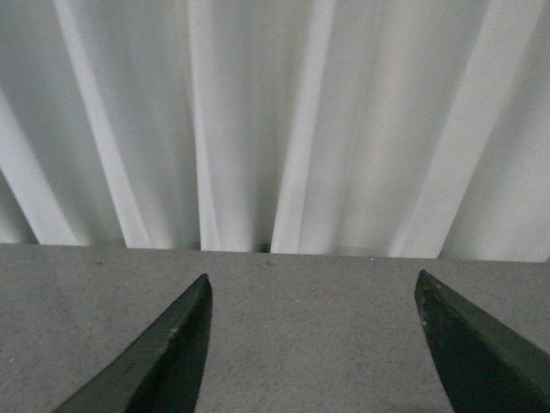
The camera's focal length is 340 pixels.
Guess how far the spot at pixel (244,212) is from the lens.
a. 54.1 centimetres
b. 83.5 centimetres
a
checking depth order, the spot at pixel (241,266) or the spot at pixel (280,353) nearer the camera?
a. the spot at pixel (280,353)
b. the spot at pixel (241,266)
a
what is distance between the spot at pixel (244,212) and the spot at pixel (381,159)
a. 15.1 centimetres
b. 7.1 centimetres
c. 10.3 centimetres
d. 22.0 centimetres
d
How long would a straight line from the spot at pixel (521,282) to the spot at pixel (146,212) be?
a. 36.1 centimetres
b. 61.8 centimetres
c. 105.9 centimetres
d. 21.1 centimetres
b
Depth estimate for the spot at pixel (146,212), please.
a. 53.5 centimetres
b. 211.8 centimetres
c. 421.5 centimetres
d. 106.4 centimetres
a
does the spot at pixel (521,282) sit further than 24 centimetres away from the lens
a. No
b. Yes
b
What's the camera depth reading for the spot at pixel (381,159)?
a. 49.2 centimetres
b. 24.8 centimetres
a
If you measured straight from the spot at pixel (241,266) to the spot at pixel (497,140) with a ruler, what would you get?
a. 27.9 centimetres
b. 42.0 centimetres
b
